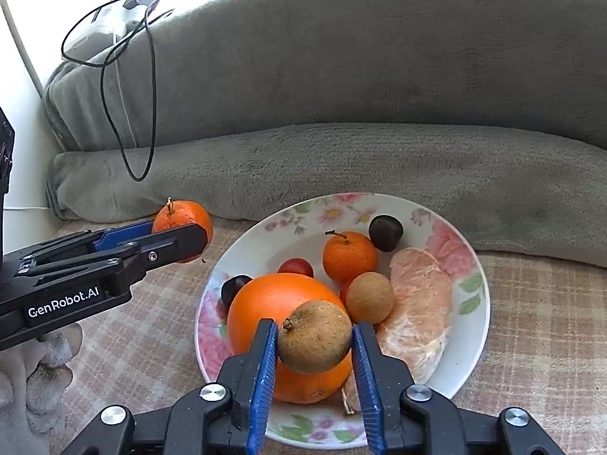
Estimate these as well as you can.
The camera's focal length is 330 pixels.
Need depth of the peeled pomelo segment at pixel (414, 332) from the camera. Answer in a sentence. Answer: In this image, the depth of the peeled pomelo segment at pixel (414, 332) is roughly 0.147 metres.
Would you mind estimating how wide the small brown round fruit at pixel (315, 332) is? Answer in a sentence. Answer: The width across the small brown round fruit at pixel (315, 332) works out to 0.025 metres.
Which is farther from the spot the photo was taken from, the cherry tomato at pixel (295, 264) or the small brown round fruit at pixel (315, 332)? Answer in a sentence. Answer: Of the cherry tomato at pixel (295, 264) and the small brown round fruit at pixel (315, 332), the one sitting further away is the cherry tomato.
